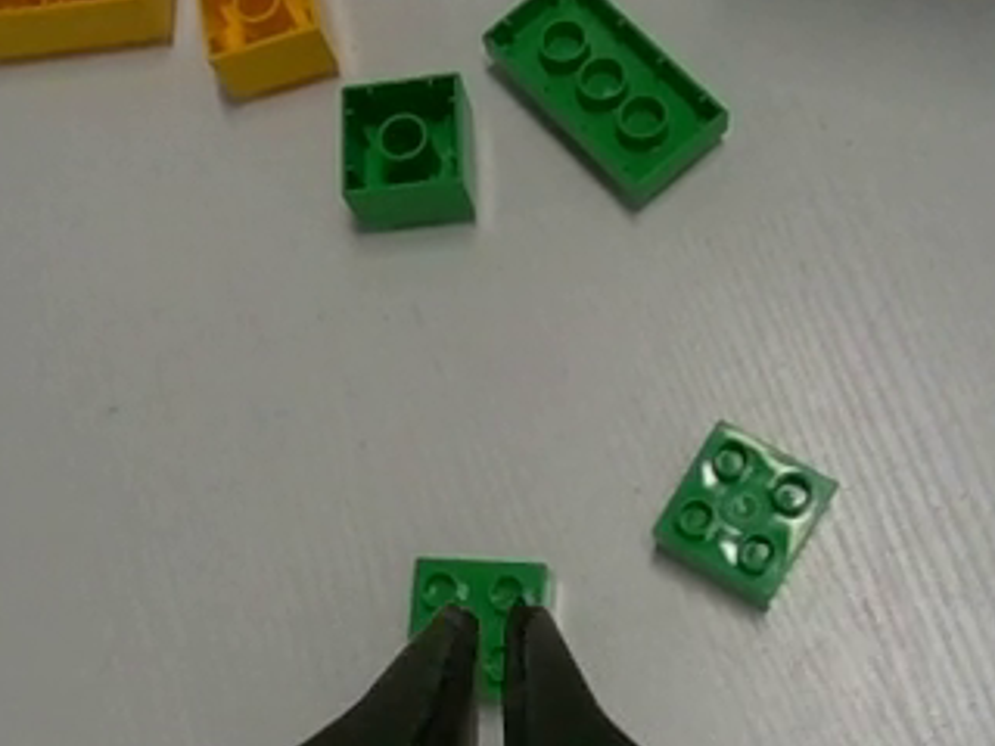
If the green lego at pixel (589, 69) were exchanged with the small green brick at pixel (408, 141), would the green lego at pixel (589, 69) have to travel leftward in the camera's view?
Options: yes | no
yes

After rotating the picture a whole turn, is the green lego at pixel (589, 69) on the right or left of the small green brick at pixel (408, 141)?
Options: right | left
right

